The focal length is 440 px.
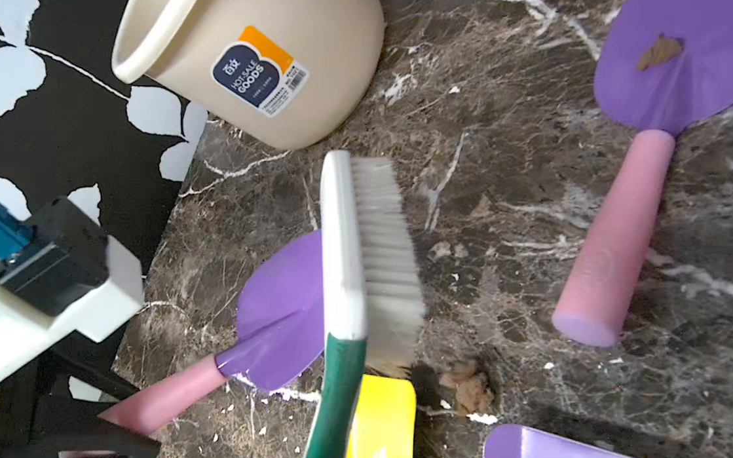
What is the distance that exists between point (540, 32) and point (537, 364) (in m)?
0.206

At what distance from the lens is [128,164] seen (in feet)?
2.139

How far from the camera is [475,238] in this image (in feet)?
0.958

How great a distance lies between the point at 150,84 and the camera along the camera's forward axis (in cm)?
67.2

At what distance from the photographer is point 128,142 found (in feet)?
2.136

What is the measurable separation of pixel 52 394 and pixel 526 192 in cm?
27.7

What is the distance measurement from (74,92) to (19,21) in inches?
3.89

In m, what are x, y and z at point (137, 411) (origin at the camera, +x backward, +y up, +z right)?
(-0.219, -0.093, -0.125)

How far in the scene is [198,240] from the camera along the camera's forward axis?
54.8 cm

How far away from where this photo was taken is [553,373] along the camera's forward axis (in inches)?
9.24

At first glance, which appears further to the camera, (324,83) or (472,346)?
(324,83)

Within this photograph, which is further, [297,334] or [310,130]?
[310,130]

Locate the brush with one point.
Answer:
[365, 239]

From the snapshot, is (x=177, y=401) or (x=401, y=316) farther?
(x=177, y=401)

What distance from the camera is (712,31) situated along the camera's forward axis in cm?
24.8

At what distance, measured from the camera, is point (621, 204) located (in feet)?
0.726

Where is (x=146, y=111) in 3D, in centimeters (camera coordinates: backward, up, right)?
(-66.9, 17.4, -35.2)

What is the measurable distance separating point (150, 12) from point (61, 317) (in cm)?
36.0
